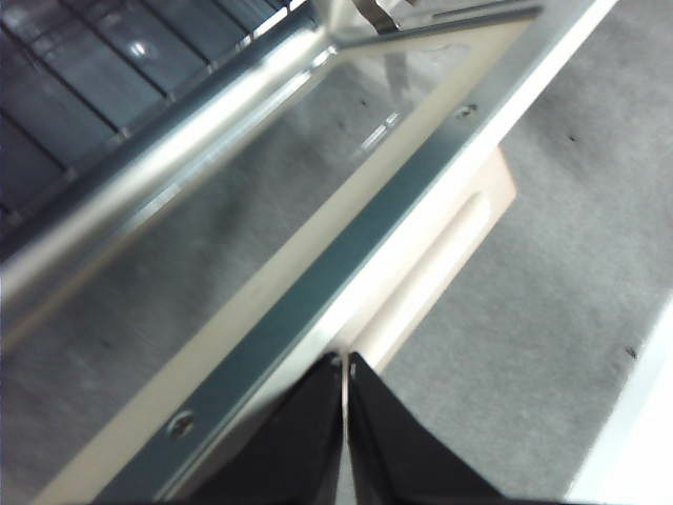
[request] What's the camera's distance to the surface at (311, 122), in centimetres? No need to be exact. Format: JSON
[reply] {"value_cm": 31}
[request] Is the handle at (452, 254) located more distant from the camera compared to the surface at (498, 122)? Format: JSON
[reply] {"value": true}
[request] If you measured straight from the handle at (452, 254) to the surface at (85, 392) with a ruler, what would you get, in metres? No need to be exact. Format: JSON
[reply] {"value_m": 0.20}
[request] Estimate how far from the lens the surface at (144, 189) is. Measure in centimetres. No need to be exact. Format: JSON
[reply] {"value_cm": 25}
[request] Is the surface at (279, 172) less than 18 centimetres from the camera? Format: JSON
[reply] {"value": false}
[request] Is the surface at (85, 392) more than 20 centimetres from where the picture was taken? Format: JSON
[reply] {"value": true}
